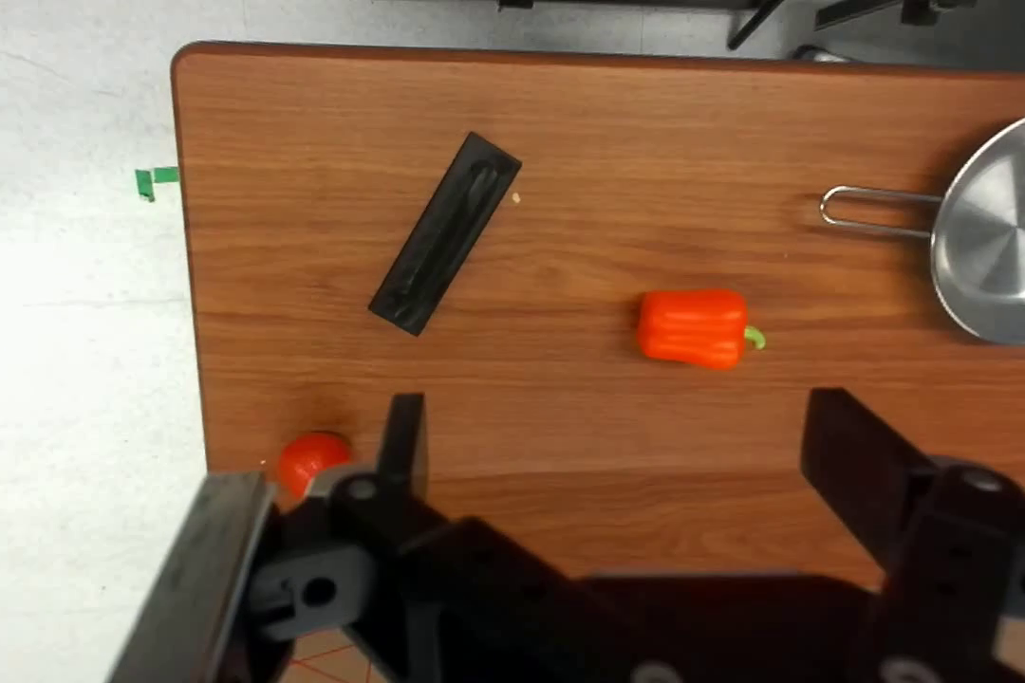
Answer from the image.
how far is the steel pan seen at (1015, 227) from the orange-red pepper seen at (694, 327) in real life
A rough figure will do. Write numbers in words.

eight inches

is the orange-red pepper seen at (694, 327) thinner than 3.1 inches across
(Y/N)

Y

